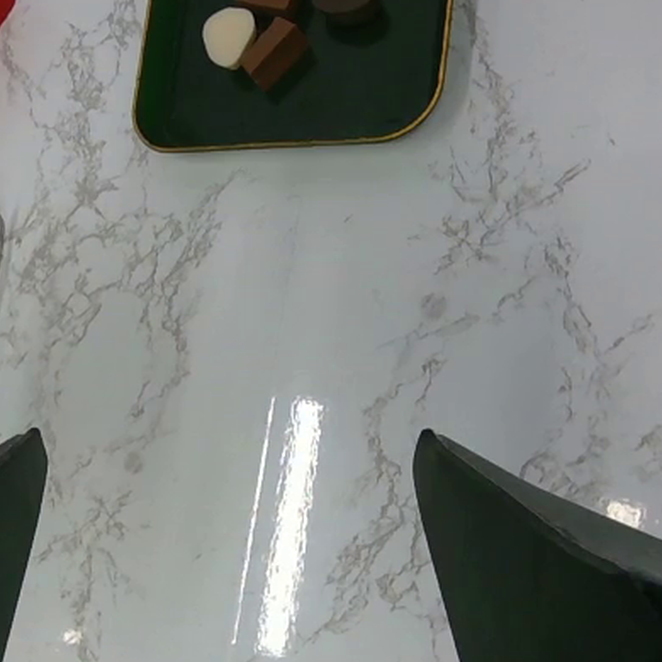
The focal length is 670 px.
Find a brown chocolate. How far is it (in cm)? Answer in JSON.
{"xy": [280, 46], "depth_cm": 36.3}
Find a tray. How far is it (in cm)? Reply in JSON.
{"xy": [367, 85], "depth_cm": 36.1}
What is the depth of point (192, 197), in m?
0.402
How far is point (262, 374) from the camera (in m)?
0.370
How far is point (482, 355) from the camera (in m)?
0.323
